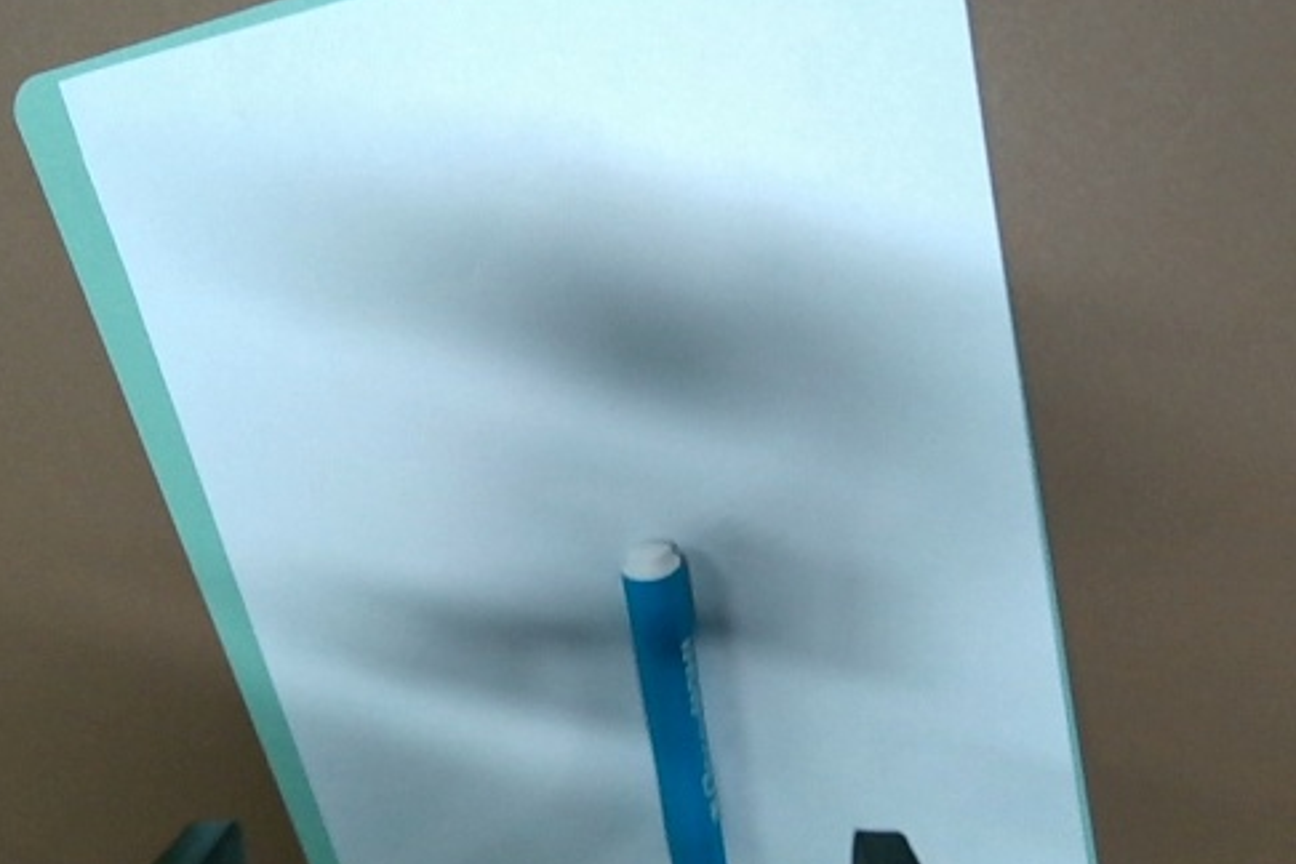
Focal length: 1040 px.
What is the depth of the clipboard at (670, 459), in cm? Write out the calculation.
Physical span: about 22.2 cm
Opposite edges: (178, 532), (1022, 407)
Span in the image = sqrt((1022 - 178)^2 + (532 - 407)^2) = 853 px
Distance from the camera = focal length * physical span / span in the image = 1040 * 22.2 / 853 = 27.1 cm
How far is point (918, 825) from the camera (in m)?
0.29
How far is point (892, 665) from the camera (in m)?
0.27
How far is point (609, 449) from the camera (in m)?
0.26
